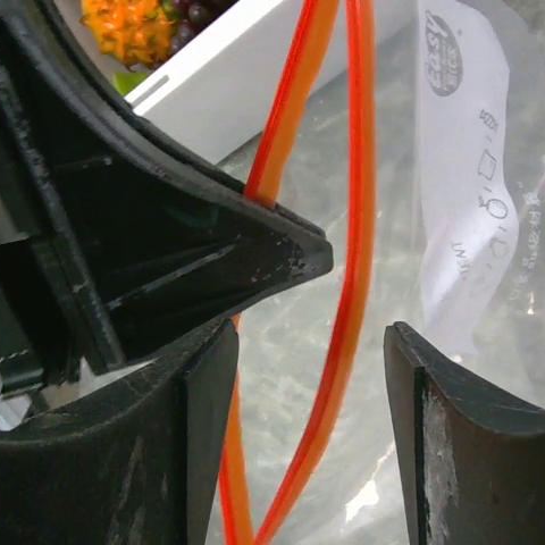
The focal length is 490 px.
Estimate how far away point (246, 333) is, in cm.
43.6
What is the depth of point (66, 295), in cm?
12.7
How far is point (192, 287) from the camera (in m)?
0.15
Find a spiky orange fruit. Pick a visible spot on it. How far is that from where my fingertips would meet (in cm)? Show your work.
Where the fingertips would meet: pixel (308, 332), depth ≈ 14.9 cm
Spiky orange fruit: pixel (130, 25), depth ≈ 42.7 cm
Forward = object depth - fingertip depth = 42.7 - 14.9 = 27.8 cm
Right of the fingertips ≈ -16.7 cm
Down from the fingertips ≈ -23.2 cm
Total distance = √(forward² + right² + down²) = √(27.8² + (-16.7)² + (-23.2)²) = 39.9 cm
